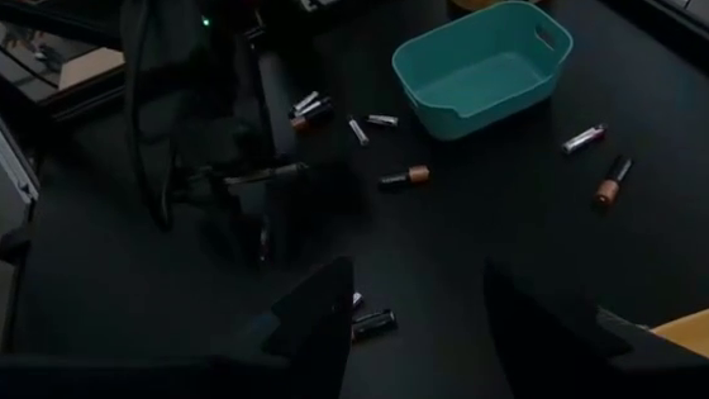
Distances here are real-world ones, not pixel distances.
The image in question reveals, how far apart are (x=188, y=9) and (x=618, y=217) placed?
1.179 feet

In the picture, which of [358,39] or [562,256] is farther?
[358,39]

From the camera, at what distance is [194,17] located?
0.288 metres

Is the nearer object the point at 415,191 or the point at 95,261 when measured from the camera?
the point at 415,191

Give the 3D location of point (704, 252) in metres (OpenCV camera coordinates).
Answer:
(0.261, 0.040, 0.292)

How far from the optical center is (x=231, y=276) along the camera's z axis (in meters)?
0.385

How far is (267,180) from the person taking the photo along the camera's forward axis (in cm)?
35.9

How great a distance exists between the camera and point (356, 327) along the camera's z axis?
12.80 inches

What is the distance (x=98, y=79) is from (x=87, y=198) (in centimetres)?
20.8

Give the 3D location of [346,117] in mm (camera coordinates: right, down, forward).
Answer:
(-8, -92, 463)

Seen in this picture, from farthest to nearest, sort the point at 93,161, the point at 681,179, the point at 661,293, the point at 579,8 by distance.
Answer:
the point at 93,161
the point at 579,8
the point at 681,179
the point at 661,293

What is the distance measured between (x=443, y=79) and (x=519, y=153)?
0.127m

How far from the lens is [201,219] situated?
0.432 metres

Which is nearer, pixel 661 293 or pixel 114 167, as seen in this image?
pixel 661 293

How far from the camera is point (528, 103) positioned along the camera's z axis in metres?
0.390

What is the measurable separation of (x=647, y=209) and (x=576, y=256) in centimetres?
7.3

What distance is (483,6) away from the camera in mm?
497

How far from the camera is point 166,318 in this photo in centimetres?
37.8

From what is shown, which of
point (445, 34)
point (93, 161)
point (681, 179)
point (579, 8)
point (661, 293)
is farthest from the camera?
point (93, 161)

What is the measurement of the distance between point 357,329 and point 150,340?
0.620 ft

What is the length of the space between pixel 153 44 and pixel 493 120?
0.292 m

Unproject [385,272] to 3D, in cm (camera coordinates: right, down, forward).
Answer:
(2.7, 6.2, 34.8)

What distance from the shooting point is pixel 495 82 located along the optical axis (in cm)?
43.1
